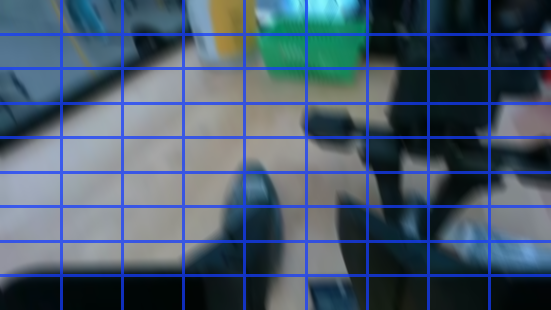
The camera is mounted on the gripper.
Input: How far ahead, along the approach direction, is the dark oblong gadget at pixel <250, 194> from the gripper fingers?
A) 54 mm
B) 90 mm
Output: B
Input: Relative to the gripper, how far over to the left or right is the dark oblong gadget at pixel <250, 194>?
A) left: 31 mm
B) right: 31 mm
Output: A
